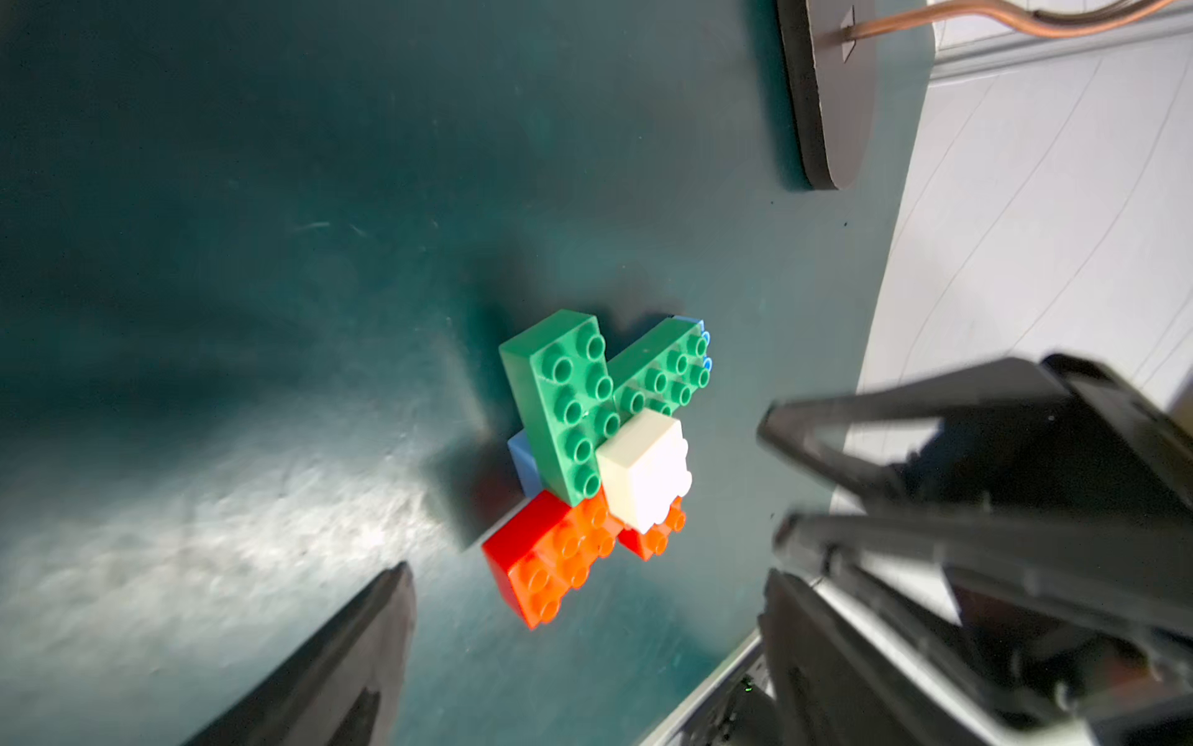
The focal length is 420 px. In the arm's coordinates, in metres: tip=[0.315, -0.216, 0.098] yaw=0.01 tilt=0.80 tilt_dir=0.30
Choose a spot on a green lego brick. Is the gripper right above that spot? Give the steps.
Green lego brick: at (553, 359)
Where the gripper would land: (430, 466)
Gap right in the picture: about 0.025 m
Gap up in the picture: about 0.041 m
Picture right, in the arm's axes = (cos(yaw), sin(yaw)) = (cos(0.01), sin(0.01)) = (1.000, 0.010)
Picture up, in the arm's axes = (-sin(yaw), cos(yaw)) = (-0.010, 1.000)
Move = gap right * picture right + gap up * picture up = 0.025 * (1.000, 0.010) + 0.041 * (-0.010, 1.000) = (0.025, 0.041) m
Goal = tip + move = (0.315, -0.216) + (0.025, 0.041) = (0.340, -0.175) m
Length of the move = sqrt(0.025^2 + 0.041^2) = 0.048 m
Lined up (within 0.02 m)? 0.048 >= 0.02, so no
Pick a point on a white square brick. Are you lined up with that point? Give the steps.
White square brick: at (644, 454)
Where the gripper would land: (430, 466)
Gap right in the picture: about 0.054 m
Gap up in the picture: about 0.005 m
Picture right, in the arm's axes = (cos(yaw), sin(yaw)) = (cos(0.01), sin(0.01)) = (1.000, 0.010)
Picture up, in the arm's axes = (-sin(yaw), cos(yaw)) = (-0.010, 1.000)
Move = gap right * picture right + gap up * picture up = 0.054 * (1.000, 0.010) + 0.005 * (-0.010, 1.000) = (0.054, 0.006) m
Goal = tip + move = (0.315, -0.216) + (0.054, 0.006) = (0.369, -0.210) m
Length of the move = sqrt(0.054^2 + 0.006^2) = 0.054 m
Lined up (within 0.02 m)? 0.054 >= 0.02, so no
